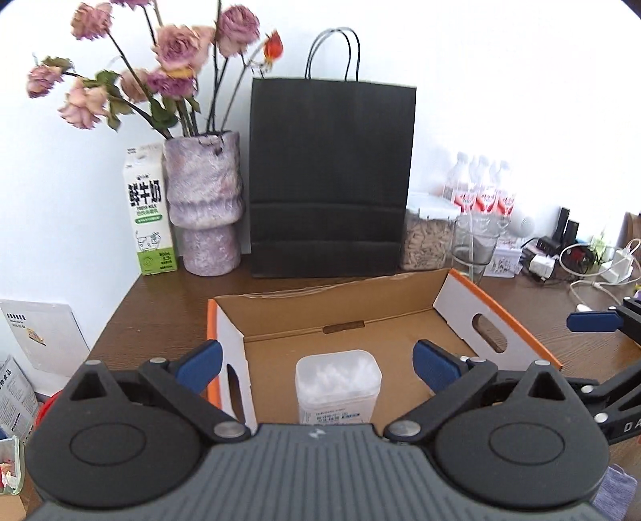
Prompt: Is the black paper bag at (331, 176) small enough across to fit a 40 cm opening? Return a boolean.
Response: true

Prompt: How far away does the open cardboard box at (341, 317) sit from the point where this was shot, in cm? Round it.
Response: 39 cm

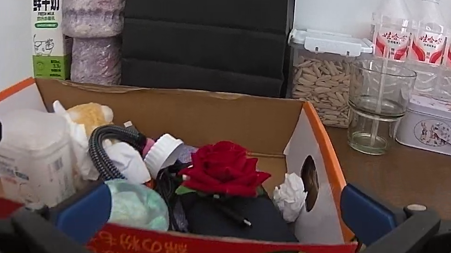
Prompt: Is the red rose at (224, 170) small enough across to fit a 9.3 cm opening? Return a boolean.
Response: true

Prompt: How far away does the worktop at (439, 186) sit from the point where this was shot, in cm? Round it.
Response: 35 cm

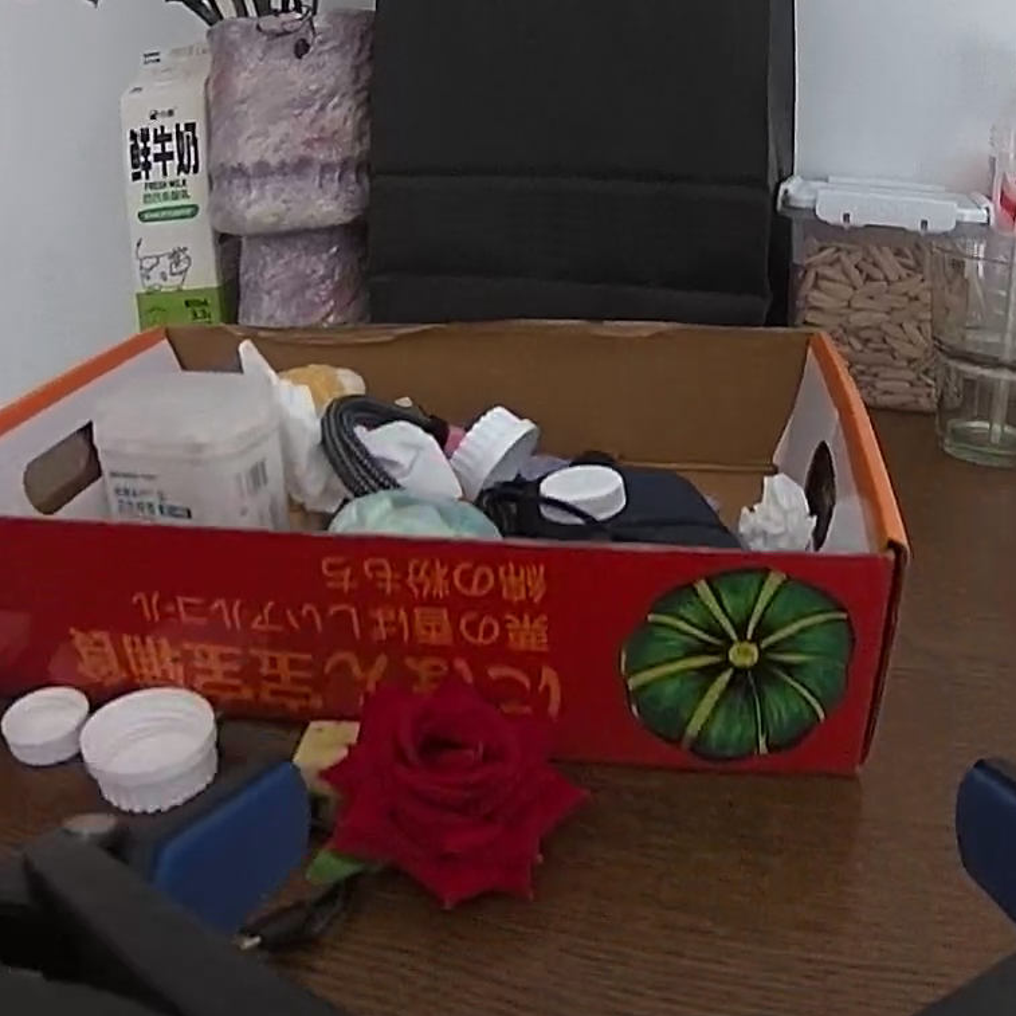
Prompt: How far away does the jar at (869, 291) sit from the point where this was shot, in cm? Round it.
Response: 54 cm

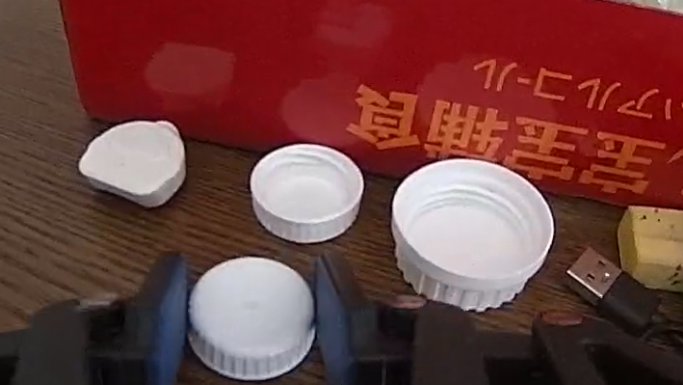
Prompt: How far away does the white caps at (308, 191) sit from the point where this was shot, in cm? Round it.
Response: 19 cm

